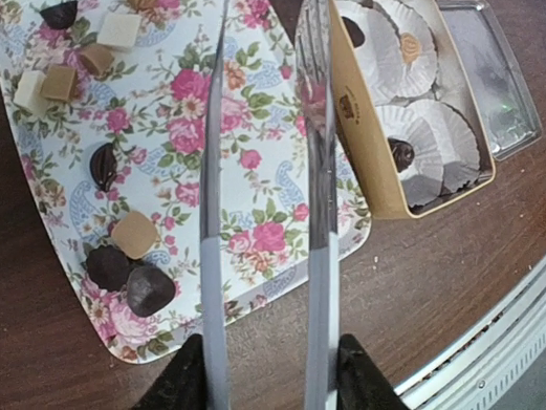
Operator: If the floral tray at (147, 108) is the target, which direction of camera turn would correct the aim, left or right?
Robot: Left
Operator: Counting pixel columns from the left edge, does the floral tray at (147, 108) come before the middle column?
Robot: Yes
